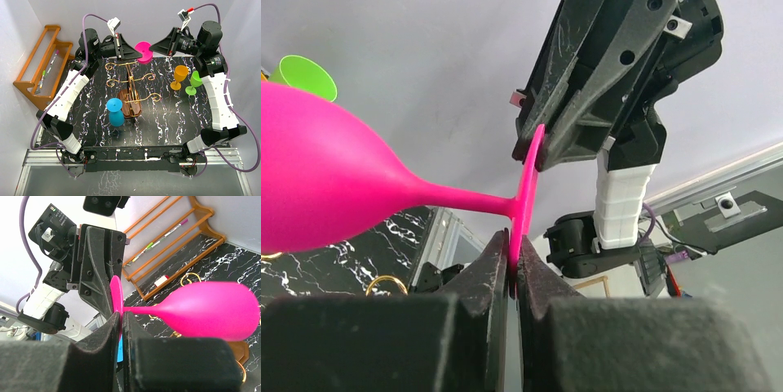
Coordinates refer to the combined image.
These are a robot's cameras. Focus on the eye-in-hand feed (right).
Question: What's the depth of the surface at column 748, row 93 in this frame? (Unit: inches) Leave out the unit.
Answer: 25.2

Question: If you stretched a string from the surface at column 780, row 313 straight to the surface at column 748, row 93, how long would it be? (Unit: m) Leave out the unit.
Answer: 2.303

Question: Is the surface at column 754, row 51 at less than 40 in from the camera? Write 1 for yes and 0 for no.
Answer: 1

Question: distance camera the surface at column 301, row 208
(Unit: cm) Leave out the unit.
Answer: 10.7

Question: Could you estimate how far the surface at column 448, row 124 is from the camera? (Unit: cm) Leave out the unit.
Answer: 71.1

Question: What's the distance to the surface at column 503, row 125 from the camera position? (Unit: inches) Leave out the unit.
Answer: 28.0

